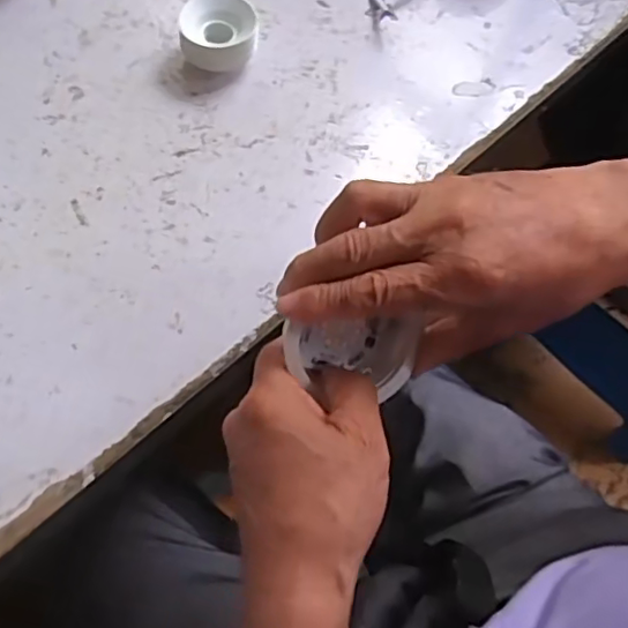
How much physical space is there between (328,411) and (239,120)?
0.252m

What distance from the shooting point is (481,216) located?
10.93 inches

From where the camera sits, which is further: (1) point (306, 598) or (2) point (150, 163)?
(2) point (150, 163)

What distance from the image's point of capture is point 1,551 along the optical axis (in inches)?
13.25

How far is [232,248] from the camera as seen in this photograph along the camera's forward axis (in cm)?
42.3

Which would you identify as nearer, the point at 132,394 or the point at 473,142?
the point at 132,394

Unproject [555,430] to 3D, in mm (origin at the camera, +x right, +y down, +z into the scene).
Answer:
(415, 193, 1237)

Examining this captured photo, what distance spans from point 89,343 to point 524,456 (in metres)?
0.334

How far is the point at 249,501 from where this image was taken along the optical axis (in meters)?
0.278

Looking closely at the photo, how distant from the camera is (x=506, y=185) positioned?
290mm

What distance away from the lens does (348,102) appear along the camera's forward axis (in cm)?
48.3

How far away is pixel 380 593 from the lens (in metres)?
0.455

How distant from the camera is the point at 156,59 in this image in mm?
480

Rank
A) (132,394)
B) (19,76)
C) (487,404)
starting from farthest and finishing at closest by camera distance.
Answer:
(487,404) > (19,76) > (132,394)

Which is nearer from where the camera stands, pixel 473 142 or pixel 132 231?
pixel 132 231

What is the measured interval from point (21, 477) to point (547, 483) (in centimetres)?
36.5

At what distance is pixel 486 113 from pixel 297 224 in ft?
0.598

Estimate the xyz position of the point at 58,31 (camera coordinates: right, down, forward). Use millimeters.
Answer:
(-203, -225, 479)

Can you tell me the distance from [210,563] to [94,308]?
0.740 feet

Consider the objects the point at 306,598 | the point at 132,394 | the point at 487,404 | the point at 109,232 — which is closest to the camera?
the point at 306,598

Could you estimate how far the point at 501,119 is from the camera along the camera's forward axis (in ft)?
1.646

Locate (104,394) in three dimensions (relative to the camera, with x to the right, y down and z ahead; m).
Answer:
(-0.120, 0.044, 0.370)

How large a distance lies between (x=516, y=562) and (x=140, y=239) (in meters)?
0.315
